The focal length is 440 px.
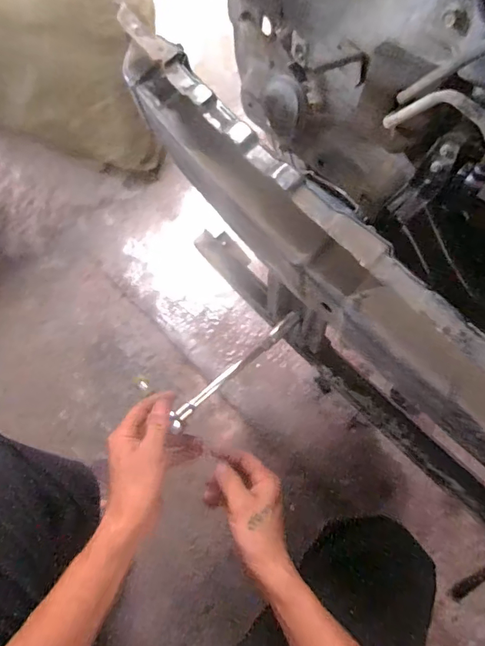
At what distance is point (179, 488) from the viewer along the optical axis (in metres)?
0.853

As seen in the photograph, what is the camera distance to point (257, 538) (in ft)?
1.502

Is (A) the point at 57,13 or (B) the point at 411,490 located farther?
(A) the point at 57,13

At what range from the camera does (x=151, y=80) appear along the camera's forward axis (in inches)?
18.33

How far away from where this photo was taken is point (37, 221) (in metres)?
1.171

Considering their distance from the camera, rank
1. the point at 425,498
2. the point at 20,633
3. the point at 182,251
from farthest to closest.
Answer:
the point at 182,251 → the point at 425,498 → the point at 20,633

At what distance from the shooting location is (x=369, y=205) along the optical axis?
0.511m

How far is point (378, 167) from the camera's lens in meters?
0.484

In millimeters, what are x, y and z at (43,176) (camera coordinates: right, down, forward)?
(-556, -410, 1220)

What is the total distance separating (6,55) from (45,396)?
79.1 cm

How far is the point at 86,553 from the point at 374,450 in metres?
0.616

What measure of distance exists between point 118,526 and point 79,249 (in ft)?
2.785

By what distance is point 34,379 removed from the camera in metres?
0.968

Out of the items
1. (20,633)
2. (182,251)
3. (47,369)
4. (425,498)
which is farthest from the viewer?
(182,251)

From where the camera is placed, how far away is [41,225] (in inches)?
45.90

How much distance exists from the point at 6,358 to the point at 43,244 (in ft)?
1.051

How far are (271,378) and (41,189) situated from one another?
0.828 metres

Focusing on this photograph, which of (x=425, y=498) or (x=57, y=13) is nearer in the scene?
(x=425, y=498)

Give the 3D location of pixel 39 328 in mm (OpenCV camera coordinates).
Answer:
(-475, 12, 1021)

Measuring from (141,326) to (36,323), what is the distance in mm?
248

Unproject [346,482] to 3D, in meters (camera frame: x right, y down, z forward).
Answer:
(0.206, 0.315, 0.863)

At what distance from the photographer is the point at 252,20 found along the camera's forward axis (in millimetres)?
527

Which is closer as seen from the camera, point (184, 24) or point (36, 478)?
point (36, 478)
